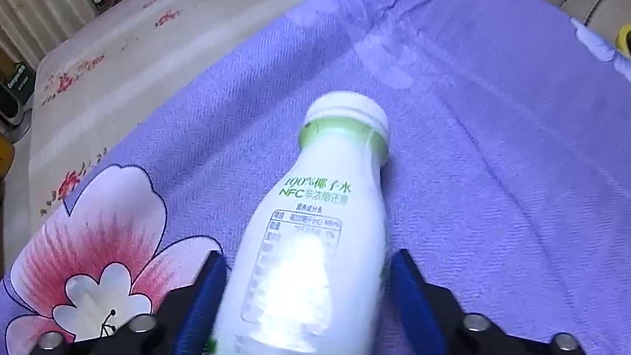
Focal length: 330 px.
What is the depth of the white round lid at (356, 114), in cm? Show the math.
Real size ≈ 3.5 cm
Endpoints: (311, 104), (388, 122)
Size in pixels = √((388 − 311)² + (122 − 104)²) = 79 px
Depth = focal length × real size / size in pixels = 330 × 3.5 / 79 = 14.6 cm
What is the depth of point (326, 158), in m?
0.123
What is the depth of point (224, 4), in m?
1.268
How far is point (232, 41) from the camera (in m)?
1.102
